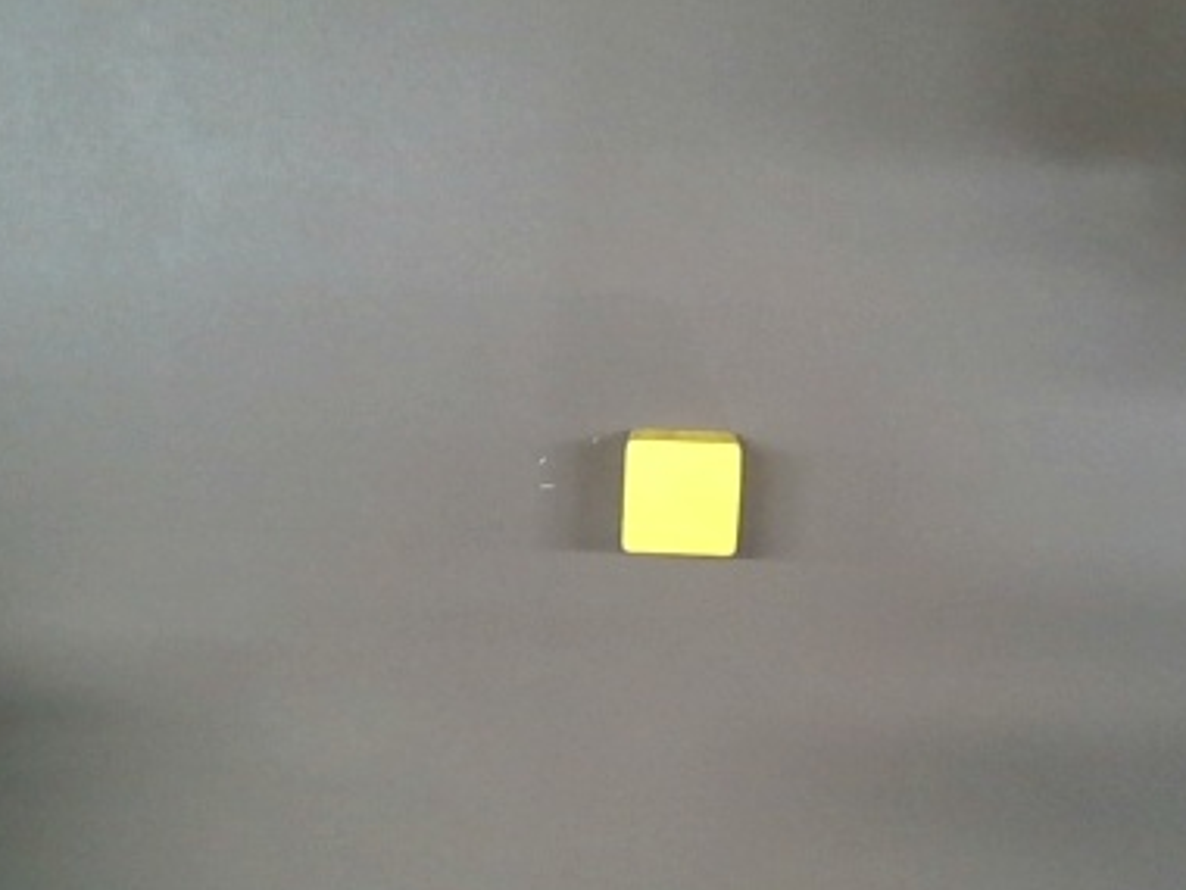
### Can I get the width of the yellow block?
~1.9 inches

